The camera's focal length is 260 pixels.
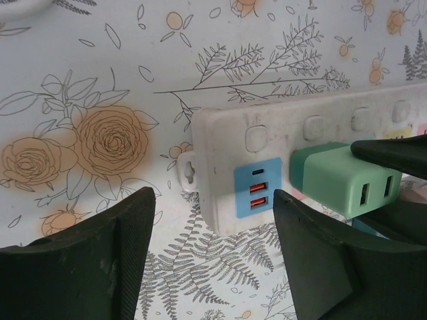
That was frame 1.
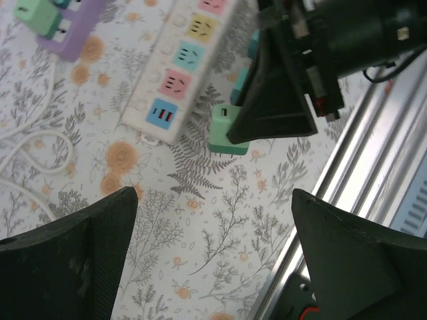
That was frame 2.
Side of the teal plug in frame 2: left.
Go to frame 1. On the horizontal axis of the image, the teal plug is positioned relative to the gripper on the right.
